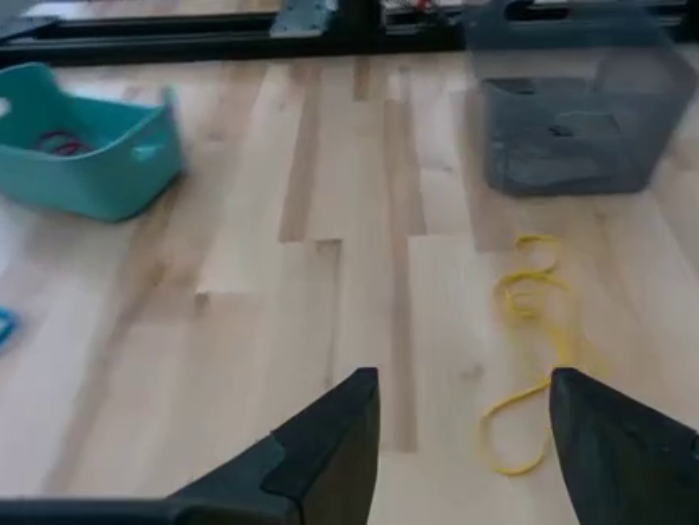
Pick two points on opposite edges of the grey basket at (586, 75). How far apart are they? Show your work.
Physical size ~ 12.7 cm
Edges: (483, 97), (690, 97)
Size in the image = 690 - 483 = 207 px
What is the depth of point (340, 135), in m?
0.44
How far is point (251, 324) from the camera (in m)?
0.30
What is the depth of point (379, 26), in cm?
53.6
